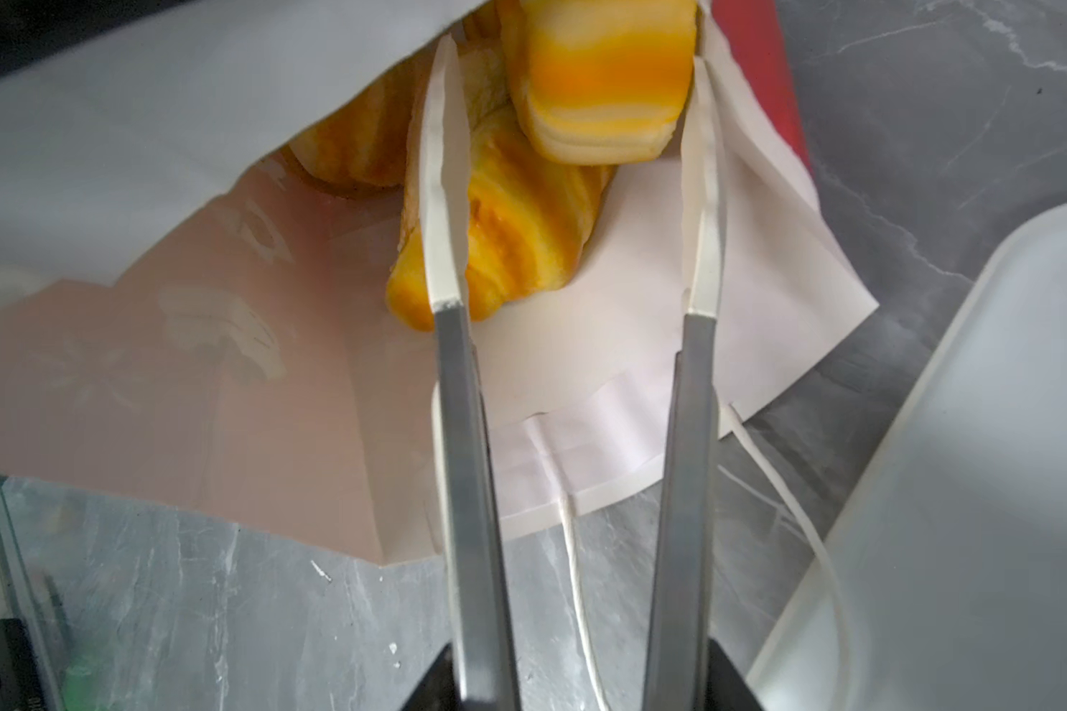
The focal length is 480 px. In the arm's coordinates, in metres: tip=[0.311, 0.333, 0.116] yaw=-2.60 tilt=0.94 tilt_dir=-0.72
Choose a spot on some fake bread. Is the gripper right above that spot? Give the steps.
Fake bread: at (521, 217)
Spot straight below the gripper: (572, 663)
Offset right in the image ≈ -0.033 m
Offset up in the image ≈ 0.140 m
Image right, in the arm's axes = (cos(yaw), sin(yaw)) = (cos(-2.60), sin(-2.60)) = (-0.857, -0.516)
Image up, in the arm's axes = (-sin(yaw), cos(yaw)) = (0.516, -0.857)
Move = offset right · image right + offset up · image up = -0.033 · (-0.857, -0.516) + 0.140 · (0.516, -0.857) = (0.101, -0.103) m
Target = tip + move = (0.311, 0.333) + (0.101, -0.103) = (0.412, 0.230) m
Length of the move = √(0.101² + (-0.103)²) = 0.144 m
Lined up (within 0.02 m)? 0.144 ≥ 0.02, so no
